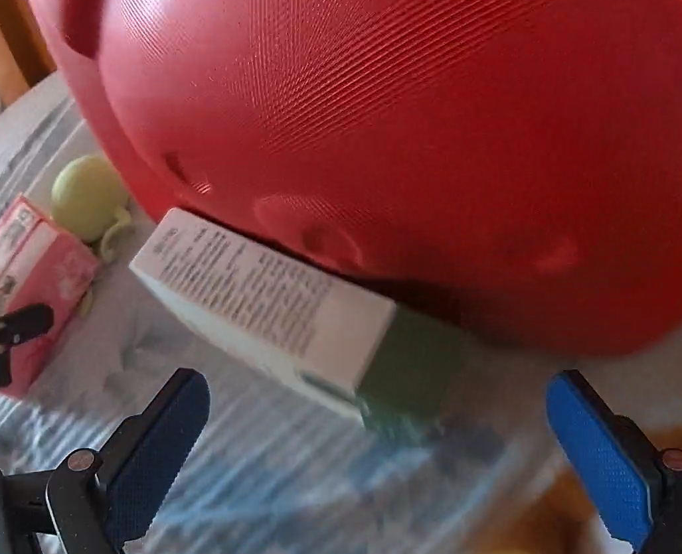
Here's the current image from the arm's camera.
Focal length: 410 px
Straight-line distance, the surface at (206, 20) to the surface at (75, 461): 0.104m.
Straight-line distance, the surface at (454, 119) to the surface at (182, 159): 0.091m.
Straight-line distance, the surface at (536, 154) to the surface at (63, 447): 0.262m.
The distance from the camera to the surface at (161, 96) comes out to 0.106m.
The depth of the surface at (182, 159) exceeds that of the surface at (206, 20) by 0.046m.
